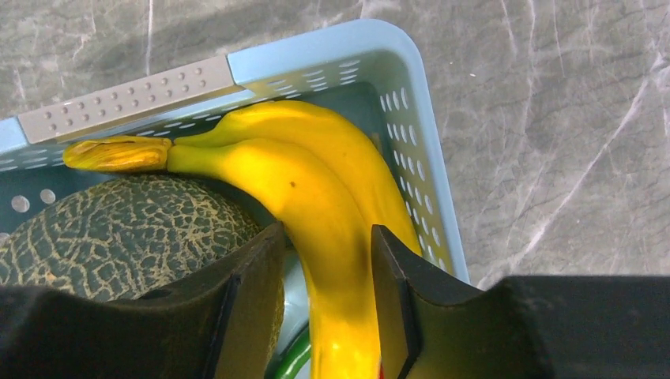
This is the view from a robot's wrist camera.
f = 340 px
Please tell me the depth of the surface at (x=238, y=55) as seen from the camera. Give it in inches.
around 4.6 inches
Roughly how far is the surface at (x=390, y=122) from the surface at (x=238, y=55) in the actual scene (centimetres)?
around 8.4 centimetres
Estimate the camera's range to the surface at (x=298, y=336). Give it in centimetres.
around 23.0 centimetres
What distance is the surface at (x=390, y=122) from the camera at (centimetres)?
around 17.4 centimetres
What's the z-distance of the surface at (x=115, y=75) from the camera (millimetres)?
around 198 millimetres
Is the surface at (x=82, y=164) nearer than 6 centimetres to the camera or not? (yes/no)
no
